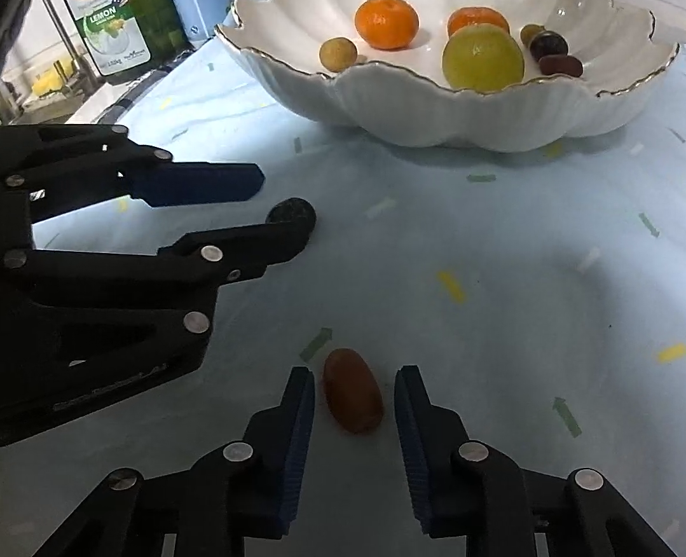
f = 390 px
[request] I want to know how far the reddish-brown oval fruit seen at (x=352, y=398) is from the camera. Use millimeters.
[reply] About 121 millimeters.
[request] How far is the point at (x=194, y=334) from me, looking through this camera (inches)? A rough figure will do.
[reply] About 4 inches.
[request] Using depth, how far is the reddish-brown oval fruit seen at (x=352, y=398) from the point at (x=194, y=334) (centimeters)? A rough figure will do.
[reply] About 5 centimeters.
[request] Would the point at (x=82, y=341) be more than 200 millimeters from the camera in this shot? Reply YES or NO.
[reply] NO.
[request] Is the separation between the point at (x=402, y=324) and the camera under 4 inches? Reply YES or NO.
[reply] NO.
